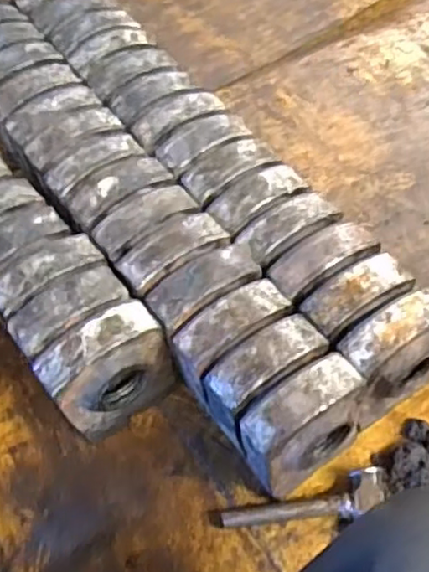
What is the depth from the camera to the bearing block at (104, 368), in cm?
90.8
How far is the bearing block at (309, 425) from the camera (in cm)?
85.2
